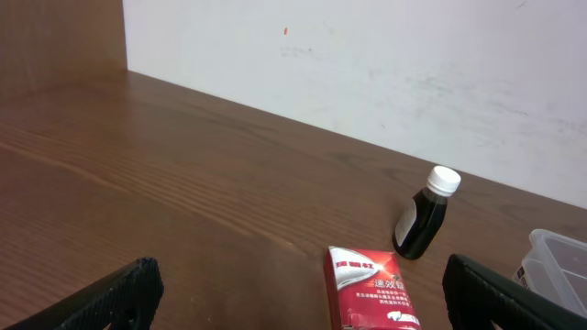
Give me the longest visible dimension of the dark bottle near (423,216). 11.5 cm
